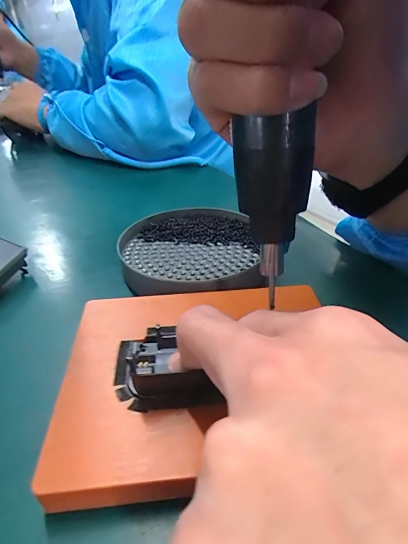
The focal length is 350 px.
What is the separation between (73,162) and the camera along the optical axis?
0.544 meters

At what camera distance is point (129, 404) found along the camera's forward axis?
0.151 metres

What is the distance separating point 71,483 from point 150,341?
0.242ft

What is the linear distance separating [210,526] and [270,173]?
0.124 m

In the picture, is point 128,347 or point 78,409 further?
point 128,347

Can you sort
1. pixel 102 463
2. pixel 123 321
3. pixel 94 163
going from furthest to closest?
pixel 94 163 → pixel 123 321 → pixel 102 463

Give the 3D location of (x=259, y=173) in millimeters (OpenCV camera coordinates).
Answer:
(23, -41, 148)

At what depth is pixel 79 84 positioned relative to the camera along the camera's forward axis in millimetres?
841

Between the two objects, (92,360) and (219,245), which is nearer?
(92,360)

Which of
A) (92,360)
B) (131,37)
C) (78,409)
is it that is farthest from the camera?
(131,37)

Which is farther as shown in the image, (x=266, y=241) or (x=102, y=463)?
(x=266, y=241)

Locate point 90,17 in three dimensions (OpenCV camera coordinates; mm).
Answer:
(-185, -415, 588)

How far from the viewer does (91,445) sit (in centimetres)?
13.6

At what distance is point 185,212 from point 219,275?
9.5 centimetres

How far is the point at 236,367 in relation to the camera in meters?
0.092

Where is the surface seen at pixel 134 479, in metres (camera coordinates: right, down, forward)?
(-0.025, 0.075, 0.124)

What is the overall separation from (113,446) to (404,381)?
0.110 m

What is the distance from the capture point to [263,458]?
0.215 ft

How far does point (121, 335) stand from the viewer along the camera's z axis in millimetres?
188

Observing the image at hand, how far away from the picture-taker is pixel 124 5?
1.501ft

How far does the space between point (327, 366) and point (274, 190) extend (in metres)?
0.088

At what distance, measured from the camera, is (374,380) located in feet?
0.239

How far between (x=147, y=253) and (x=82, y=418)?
14.6 centimetres
